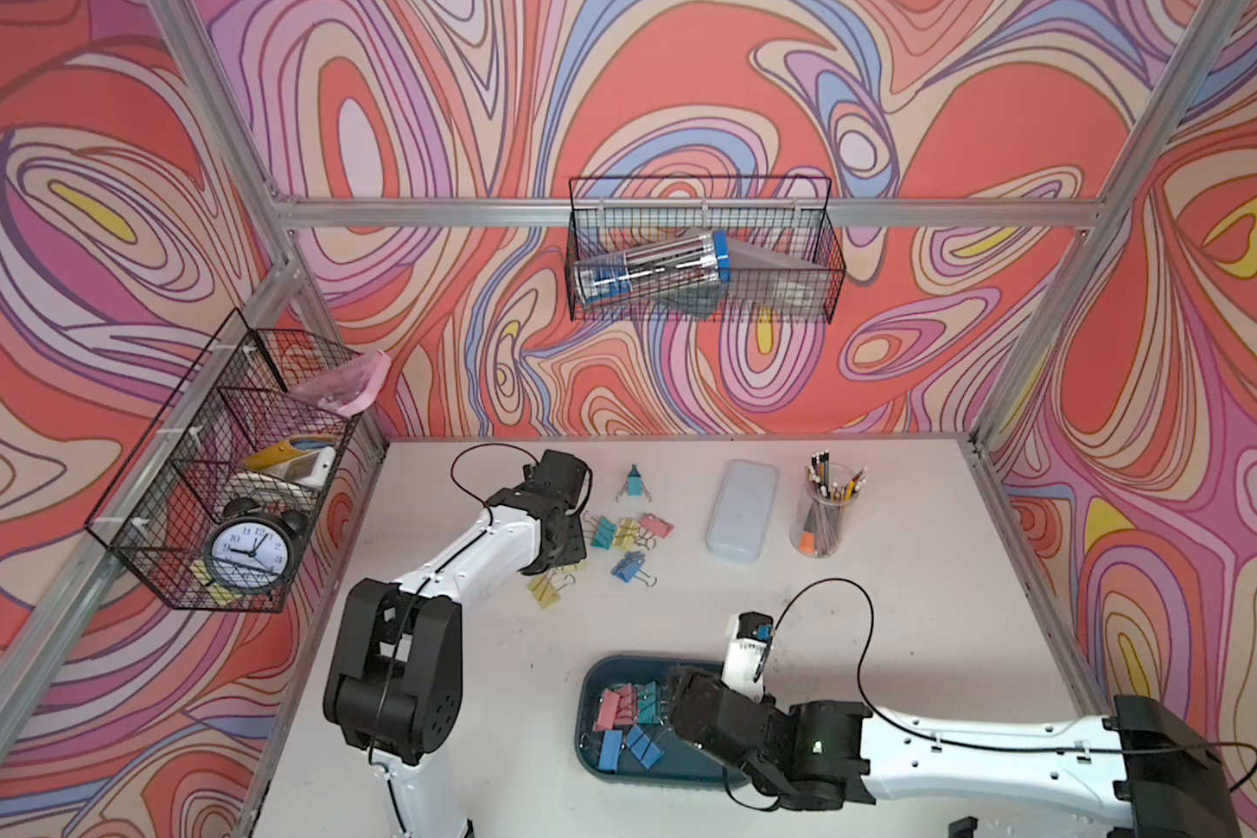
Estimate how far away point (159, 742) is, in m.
0.72
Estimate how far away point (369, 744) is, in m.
0.53
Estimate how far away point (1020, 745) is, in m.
0.47
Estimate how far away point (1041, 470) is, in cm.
109.3
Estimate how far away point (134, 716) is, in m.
0.69
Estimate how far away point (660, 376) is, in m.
1.17
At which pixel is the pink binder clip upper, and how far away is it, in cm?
(660, 528), 107.9 cm
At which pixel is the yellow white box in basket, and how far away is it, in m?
(309, 462), 0.748 m
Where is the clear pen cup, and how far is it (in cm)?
(827, 492), 93.3 cm
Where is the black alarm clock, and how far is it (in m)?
(250, 552), 0.686 m
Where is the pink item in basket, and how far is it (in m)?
(347, 387), 0.786 m
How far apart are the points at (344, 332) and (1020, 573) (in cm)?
120.1
